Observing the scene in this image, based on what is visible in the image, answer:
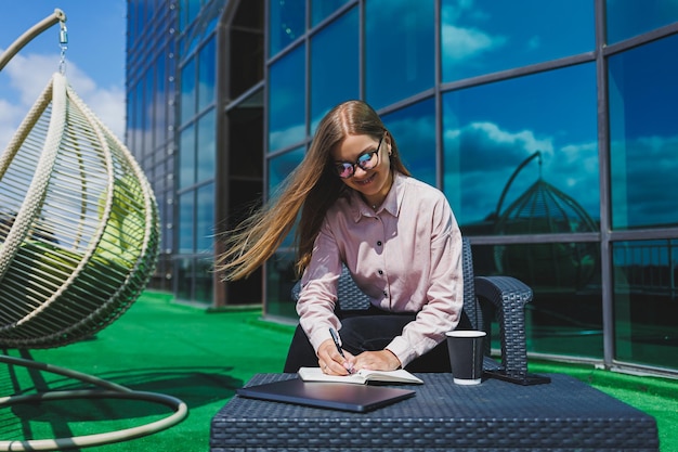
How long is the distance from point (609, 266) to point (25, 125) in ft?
10.9

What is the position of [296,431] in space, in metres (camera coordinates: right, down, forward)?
(-0.07, 0.36, 1.12)

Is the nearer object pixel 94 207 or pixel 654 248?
pixel 94 207

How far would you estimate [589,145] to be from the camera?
158 inches

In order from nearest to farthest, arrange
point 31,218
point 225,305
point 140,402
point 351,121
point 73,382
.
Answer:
point 351,121, point 31,218, point 140,402, point 73,382, point 225,305

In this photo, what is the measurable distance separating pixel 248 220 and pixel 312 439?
1.15 m

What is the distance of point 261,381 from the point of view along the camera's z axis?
5.00 ft

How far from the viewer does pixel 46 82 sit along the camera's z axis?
3.20 meters

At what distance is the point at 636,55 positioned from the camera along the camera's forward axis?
375 centimetres

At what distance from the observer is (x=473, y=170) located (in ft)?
15.1

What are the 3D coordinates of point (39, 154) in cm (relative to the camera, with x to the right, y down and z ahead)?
(-142, -34, 306)

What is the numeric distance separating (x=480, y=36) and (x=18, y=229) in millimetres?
3350

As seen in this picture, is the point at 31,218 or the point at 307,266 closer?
the point at 307,266

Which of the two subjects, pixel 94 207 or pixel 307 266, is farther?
pixel 94 207

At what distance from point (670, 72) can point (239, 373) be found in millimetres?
3209

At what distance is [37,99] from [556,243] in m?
3.16

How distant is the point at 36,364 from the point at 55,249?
0.70 m

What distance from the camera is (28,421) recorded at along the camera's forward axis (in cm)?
287

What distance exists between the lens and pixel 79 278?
8.98ft

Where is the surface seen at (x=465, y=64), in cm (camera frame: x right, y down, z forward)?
(92, -118, 471)

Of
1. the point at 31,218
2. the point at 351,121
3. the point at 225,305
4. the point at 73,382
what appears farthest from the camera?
the point at 225,305

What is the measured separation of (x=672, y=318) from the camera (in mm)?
3551

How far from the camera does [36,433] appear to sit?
2.65 metres
